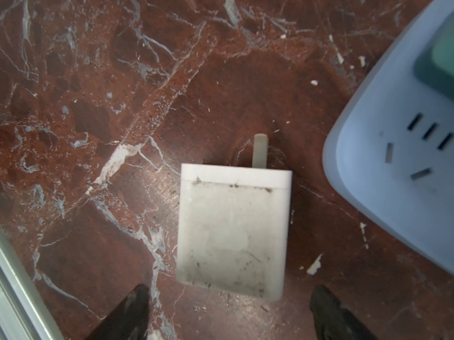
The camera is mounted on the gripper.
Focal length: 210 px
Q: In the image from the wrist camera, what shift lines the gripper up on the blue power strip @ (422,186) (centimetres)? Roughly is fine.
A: Right by 8cm and up by 5cm.
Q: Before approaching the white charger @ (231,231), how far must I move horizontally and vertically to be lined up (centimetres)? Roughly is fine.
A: Right by 0cm and up by 2cm.
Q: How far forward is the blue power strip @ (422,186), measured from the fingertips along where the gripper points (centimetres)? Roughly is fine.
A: 1cm.
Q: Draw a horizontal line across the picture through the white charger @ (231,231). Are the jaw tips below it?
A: Yes.
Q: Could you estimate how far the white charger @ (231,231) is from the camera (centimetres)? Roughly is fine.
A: 10cm.
